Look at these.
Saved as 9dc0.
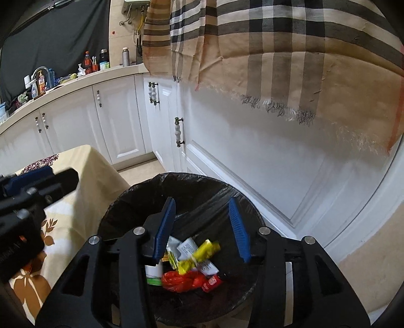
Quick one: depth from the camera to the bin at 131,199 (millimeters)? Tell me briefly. Around 278 mm.
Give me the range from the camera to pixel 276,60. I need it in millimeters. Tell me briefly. Roughly 141 mm from the viewpoint.
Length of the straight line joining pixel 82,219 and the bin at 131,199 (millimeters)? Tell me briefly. Best guess: 126 mm.
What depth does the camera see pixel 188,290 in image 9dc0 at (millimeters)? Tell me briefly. About 215 mm from the camera.
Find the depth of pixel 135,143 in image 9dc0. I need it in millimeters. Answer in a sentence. The depth is 1117 mm.
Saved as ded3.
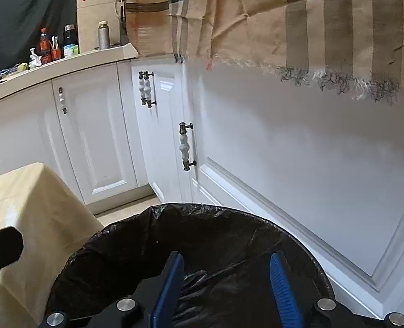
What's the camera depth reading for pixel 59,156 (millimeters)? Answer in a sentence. That's 984 mm.
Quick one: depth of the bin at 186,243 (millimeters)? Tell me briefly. 303 mm, roughly.
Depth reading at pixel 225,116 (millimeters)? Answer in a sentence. The depth is 416 mm.
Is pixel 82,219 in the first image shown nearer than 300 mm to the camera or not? yes
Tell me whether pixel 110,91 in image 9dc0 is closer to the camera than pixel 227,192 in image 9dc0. no
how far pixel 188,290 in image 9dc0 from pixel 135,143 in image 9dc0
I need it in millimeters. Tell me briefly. Just about 1100 mm.
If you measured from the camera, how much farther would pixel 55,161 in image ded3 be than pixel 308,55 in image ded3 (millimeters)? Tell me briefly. Estimated 809 mm.
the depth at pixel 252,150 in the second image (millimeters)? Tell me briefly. Somewhere near 372 mm.
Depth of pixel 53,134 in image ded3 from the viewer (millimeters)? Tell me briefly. 935 mm or so.
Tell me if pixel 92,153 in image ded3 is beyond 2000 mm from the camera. no
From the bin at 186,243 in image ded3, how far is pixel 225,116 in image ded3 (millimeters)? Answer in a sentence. It comes to 223 mm.
